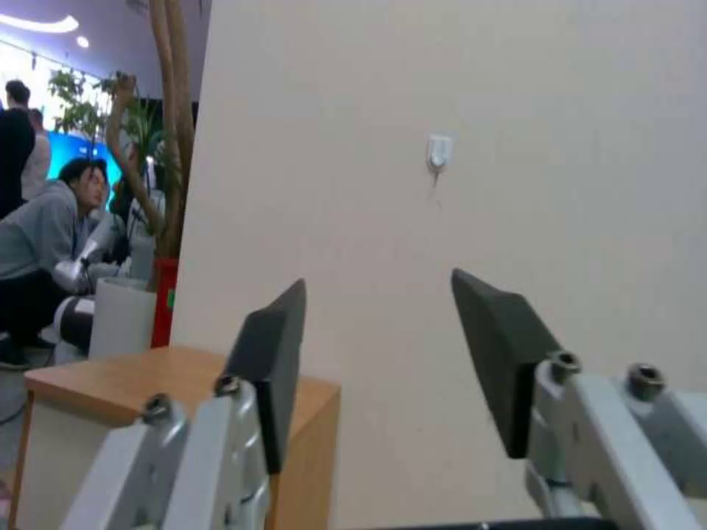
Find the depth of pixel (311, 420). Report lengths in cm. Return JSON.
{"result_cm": 57.3}
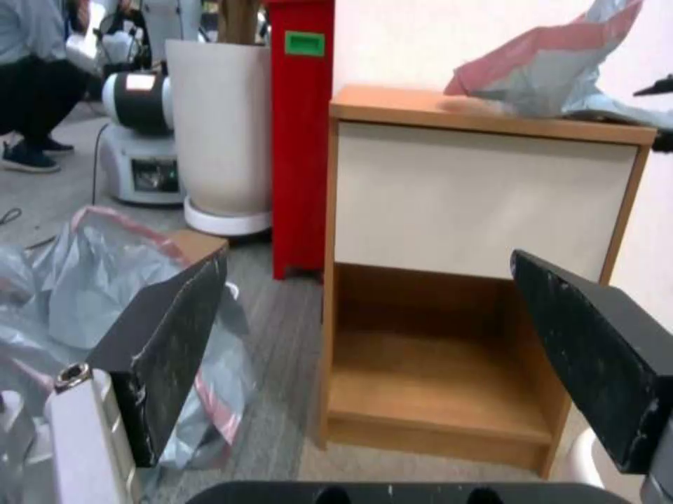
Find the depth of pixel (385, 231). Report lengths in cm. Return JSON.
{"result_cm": 46.7}
